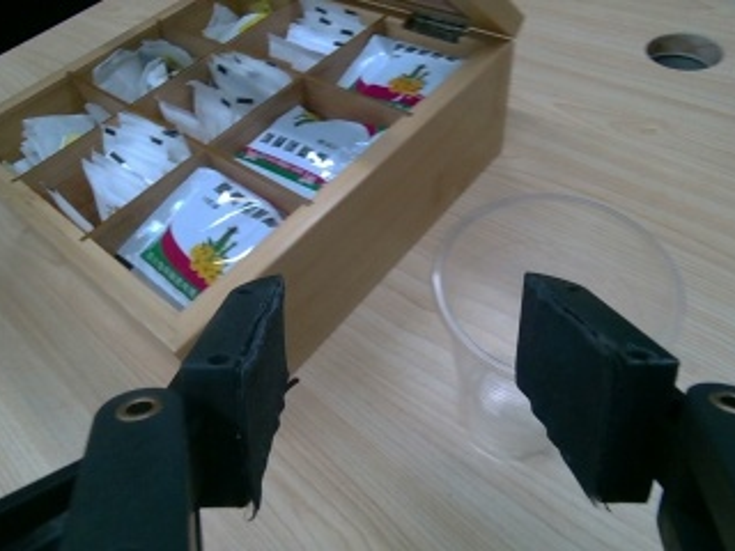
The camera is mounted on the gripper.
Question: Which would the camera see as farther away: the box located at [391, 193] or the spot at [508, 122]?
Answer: The spot at [508, 122] is further.

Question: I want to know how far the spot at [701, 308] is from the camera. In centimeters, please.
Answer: Looks like 24.1 cm.

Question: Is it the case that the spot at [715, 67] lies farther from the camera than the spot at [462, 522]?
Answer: yep

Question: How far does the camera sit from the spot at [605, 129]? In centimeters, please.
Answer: Close to 32.3 cm.

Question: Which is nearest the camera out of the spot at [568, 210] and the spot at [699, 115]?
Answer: Closer: the spot at [568, 210]

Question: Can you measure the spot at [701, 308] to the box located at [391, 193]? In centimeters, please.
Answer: About 15.9 cm apart.

